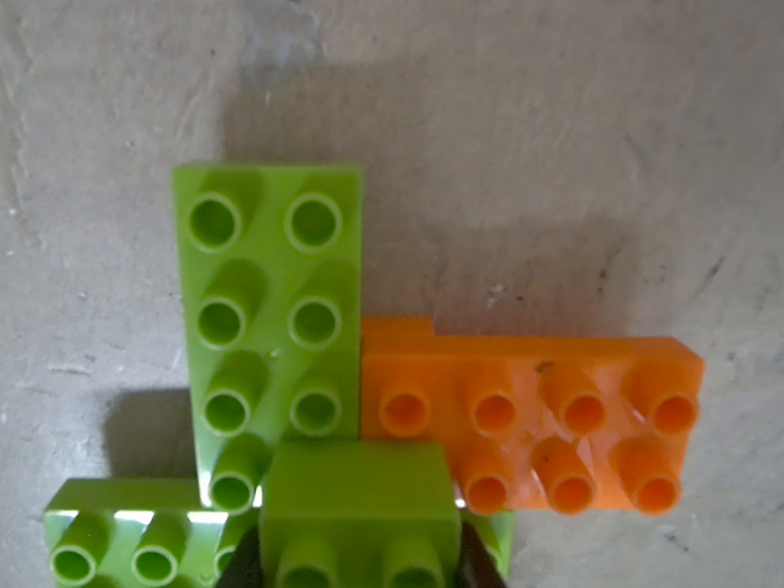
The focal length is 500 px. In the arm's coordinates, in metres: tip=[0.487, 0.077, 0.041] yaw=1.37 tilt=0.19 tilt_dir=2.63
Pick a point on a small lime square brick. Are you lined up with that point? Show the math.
Small lime square brick: at (359, 566)
Going straight down, the gripper lands at: (354, 555)
Offset right in the image ≈ 0.000 m
Offset up in the image ≈ 0.010 m, ignoring height (the point only appears below the landing spot because of the viewpoint)
Image right, in the arm's axes = (cos(yaw), sin(yaw)) = (cos(1.37), sin(1.37)) = (0.199, 0.980)
Image up, in the arm's axes = (-sin(yaw), cos(yaw)) = (-0.980, 0.199)
Move = offset right × image right + offset up × image up = 0.000 × (0.199, 0.980) + 0.010 × (-0.980, 0.199) = (-0.010, 0.002) m
Target = tip + move = (0.487, 0.077) + (-0.010, 0.002) = (0.477, 0.079) m
Distance to move = √((-0.010)² + 0.002²) = 0.010 m
Lined up (within 0.02 m)? 0.010 < 0.02, so yes
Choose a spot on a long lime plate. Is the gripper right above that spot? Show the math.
Long lime plate: at (271, 318)
Going straight down, the gripper lands at: (354, 555)
Offset right in the image ≈ -0.014 m
Offset up in the image ≈ 0.043 m
Image right, in the arm's axes = (cos(yaw), sin(yaw)) = (cos(1.37), sin(1.37)) = (0.199, 0.980)
Image up, in the arm's axes = (-sin(yaw), cos(yaw)) = (-0.980, 0.199)
Move = offset right × image right + offset up × image up = -0.014 × (0.199, 0.980) + 0.043 × (-0.980, 0.199) = (-0.045, -0.005) m
Target = tip + move = (0.487, 0.077) + (-0.045, -0.005) = (0.442, 0.072) m
Distance to move = √((-0.045)² + (-0.005)²) = 0.045 m
Lined up (within 0.02 m)? 0.045 ≥ 0.02, so no
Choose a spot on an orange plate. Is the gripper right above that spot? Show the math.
Orange plate: at (528, 418)
Going straight down, the gripper lands at: (354, 555)
Offset right in the image ≈ 0.033 m
Offset up in the image ≈ 0.023 m
Image right, in the arm's axes = (cos(yaw), sin(yaw)) = (cos(1.37), sin(1.37)) = (0.199, 0.980)
Image up, in the arm's axes = (-sin(yaw), cos(yaw)) = (-0.980, 0.199)
Move = offset right × image right + offset up × image up = 0.033 × (0.199, 0.980) + 0.023 × (-0.980, 0.199) = (-0.016, 0.037) m
Target = tip + move = (0.487, 0.077) + (-0.016, 0.037) = (0.471, 0.114) m
Distance to move = √((-0.016)² + 0.037²) = 0.040 m
Lined up (within 0.02 m)? 0.040 ≥ 0.02, so no
